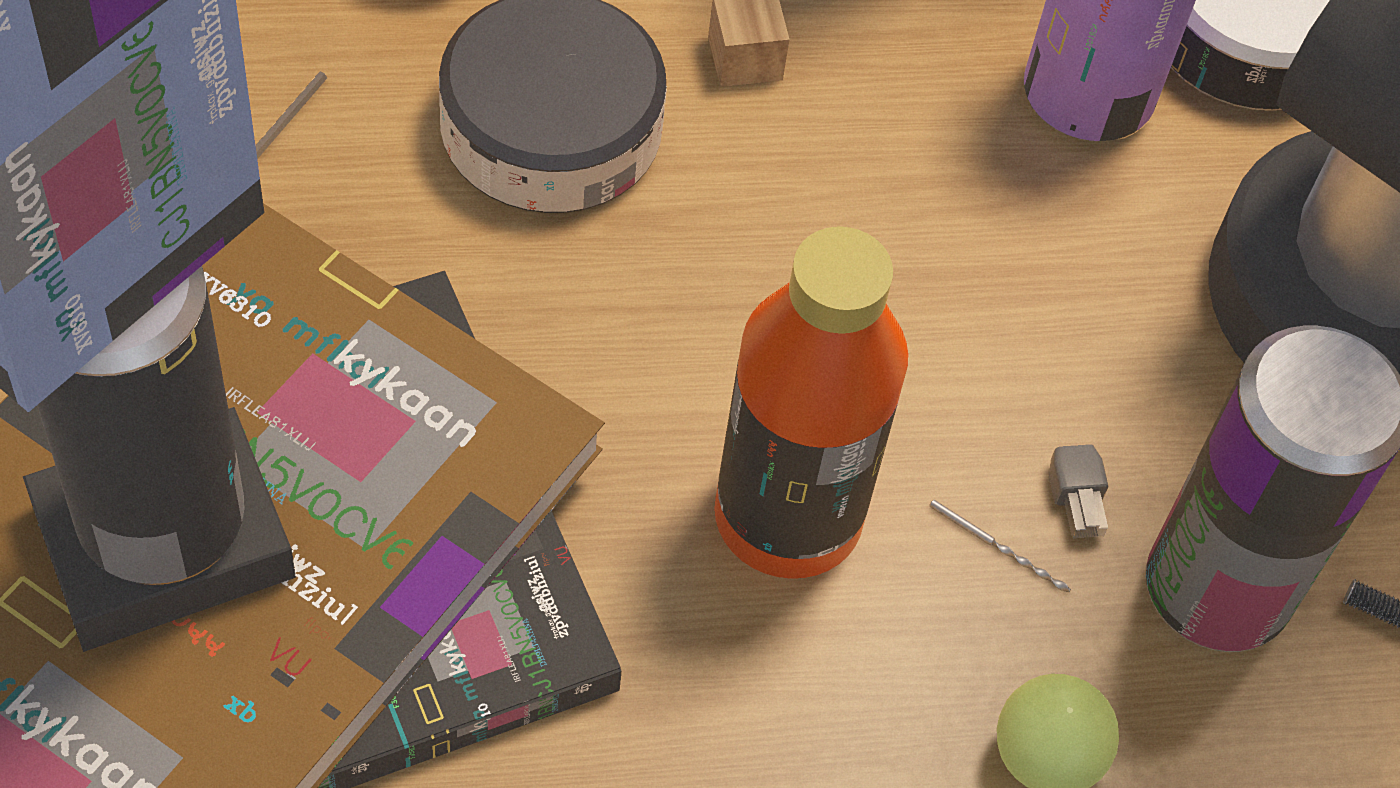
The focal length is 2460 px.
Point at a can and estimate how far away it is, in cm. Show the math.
Position in the image: (1275, 486)
Opposite edges: (1200, 452), (1348, 526)
Size in the image = sqrt((1348 - 1200)^2 + (526 - 452)^2) = 165 px
Real size: about 5.1 cm
Distance = focal length * real size / size in the image = 2460 * 5.1 / 165 = 76.0 cm
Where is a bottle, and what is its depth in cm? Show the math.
Position in the image: (812, 409)
Opposite edges: (734, 381), (892, 422)
Size in the image = sqrt((892 - 734)^2 + (422 - 381)^2) = 163 px
Real size: about 5.2 cm
Distance = focal length * real size / size in the image = 2460 * 5.2 / 163 = 78.5 cm
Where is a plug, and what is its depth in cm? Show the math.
Position in the image: (1080, 488)
Opposite edges: (1076, 445), (1082, 537)
Size in the image = sqrt((1082 - 1076)^2 + (537 - 445)^2) = 92 px
Real size: about 3.4 cm
Distance = focal length * real size / size in the image = 2460 * 3.4 / 92 = 90.9 cm
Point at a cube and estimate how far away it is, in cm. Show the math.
Position in the image: (748, 41)
Opposite edges: (710, 43), (788, 43)
Size in the image = 788 - 710 = 78 px
Real size: about 3.1 cm
Distance = focal length * real size / size in the image = 2460 * 3.1 / 78 = 97.8 cm
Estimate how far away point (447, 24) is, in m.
0.967
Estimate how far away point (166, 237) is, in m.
0.647
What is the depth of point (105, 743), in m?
0.764
